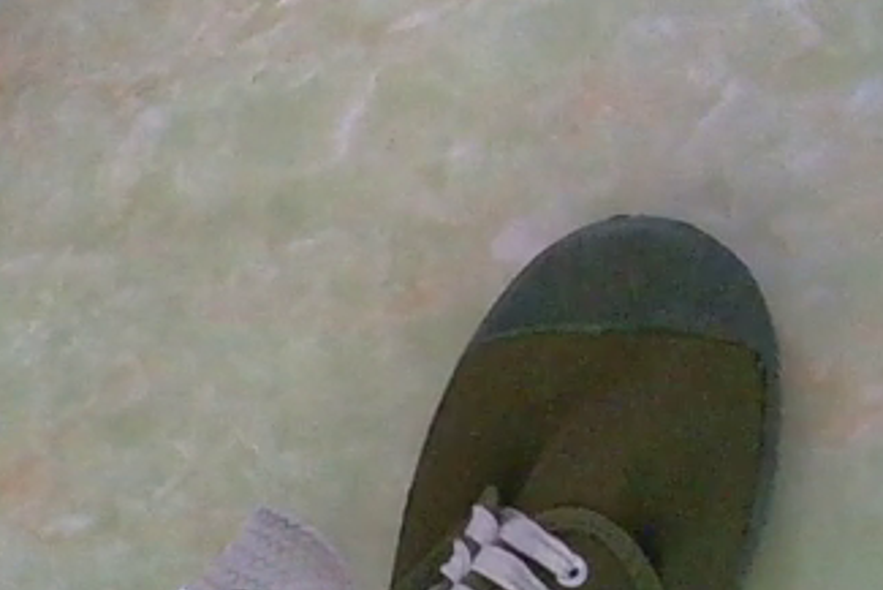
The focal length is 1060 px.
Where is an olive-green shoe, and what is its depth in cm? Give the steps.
Location: (599, 460)
Opposite edges: (437, 417), (759, 524)
Apparent span = sqrt((759 - 437)^2 + (524 - 417)^2) = 339 px
Physical span: about 9.7 cm
Depth = focal length * physical span / apparent span = 1060 * 9.7 / 339 = 30.3 cm
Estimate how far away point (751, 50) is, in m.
0.347
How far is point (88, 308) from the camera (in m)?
0.480
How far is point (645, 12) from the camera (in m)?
0.374
